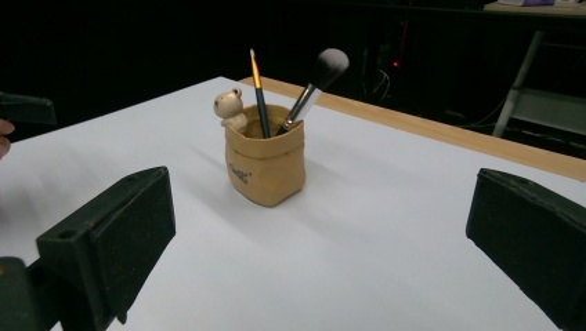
### Find the distance between the makeup brush at pixel x=317, y=83 and the camera.
Roughly 25.6 centimeters

### How much is the distance from the makeup brush at pixel x=317, y=83 to the thin paintbrush at pixel x=257, y=86?
Roughly 7.6 centimeters

### Between the holder at pixel x=267, y=166 and the surface at x=137, y=309, which is further from where the shot was taken?
The holder at pixel x=267, y=166

### I'm trying to figure out how much farther back the surface at x=174, y=69 is than the thin paintbrush at pixel x=257, y=86. Any idea?
Roughly 102.8 centimeters

### is the surface at x=532, y=33 behind the surface at x=195, y=126 depth-wise
Return a boolean.
True

### Camera distance of the surface at x=199, y=179?
Roughly 33.6 centimeters

